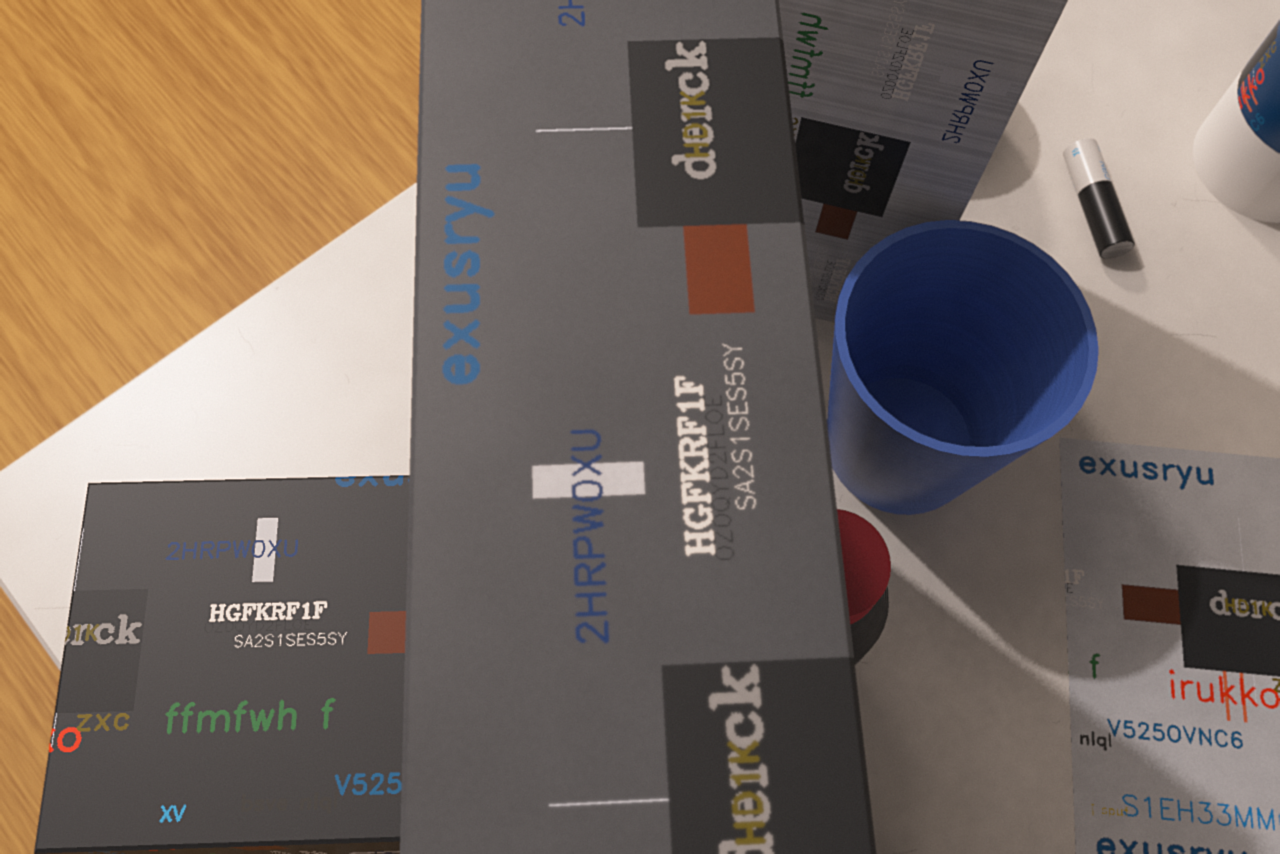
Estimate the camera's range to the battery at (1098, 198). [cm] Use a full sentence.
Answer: The distance from the camera to the battery at (1098, 198) is 49.4cm.
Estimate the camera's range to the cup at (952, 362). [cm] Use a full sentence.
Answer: The distance from the camera to the cup at (952, 362) is 45.3cm.
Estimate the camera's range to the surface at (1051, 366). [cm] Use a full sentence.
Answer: The distance from the camera to the surface at (1051, 366) is 40.1cm.
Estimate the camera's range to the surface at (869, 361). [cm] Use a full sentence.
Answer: The distance from the camera to the surface at (869, 361) is 45.4cm.
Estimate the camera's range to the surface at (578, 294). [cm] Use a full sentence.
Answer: The distance from the camera to the surface at (578, 294) is 17.0cm.
